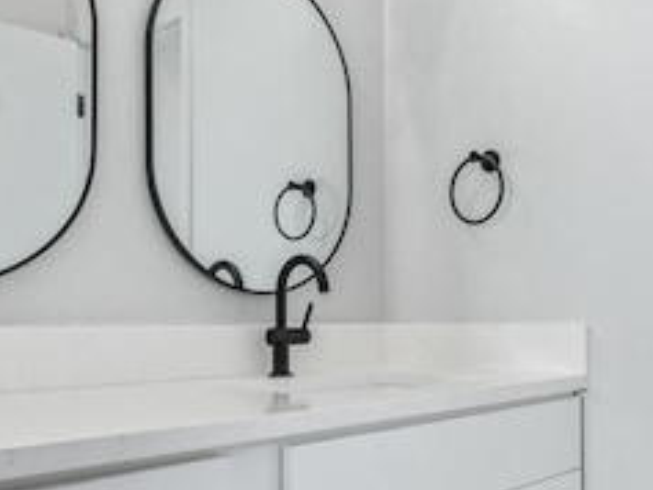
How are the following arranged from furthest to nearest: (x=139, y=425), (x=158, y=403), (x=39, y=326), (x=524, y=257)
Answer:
(x=524, y=257), (x=39, y=326), (x=158, y=403), (x=139, y=425)

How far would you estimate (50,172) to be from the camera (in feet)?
4.71

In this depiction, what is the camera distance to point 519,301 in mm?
1646

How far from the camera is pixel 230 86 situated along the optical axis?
67.9 inches

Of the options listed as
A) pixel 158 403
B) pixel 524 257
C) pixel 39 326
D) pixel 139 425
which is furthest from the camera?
pixel 524 257

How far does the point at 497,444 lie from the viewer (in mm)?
1286

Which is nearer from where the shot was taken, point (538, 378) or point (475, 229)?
point (538, 378)

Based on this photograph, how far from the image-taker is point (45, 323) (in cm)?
140

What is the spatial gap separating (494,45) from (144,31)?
0.75 meters

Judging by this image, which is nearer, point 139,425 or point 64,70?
point 139,425

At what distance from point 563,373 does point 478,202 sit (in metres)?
0.46

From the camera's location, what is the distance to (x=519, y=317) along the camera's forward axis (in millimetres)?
1642

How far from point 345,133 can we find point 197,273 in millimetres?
548

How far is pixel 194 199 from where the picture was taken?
64.2 inches

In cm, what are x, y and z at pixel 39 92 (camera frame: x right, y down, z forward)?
(-47, -25, 144)

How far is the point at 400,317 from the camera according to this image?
1913mm

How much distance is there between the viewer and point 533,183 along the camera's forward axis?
5.42 feet

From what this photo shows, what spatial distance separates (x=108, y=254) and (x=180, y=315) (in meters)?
0.19

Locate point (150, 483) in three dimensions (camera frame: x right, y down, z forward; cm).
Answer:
(-19, 27, 87)

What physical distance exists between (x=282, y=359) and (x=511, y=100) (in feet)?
2.53

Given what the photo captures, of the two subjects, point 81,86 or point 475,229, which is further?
point 475,229

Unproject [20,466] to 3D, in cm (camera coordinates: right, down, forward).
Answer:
(-29, 22, 78)

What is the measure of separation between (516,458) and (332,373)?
0.57 meters
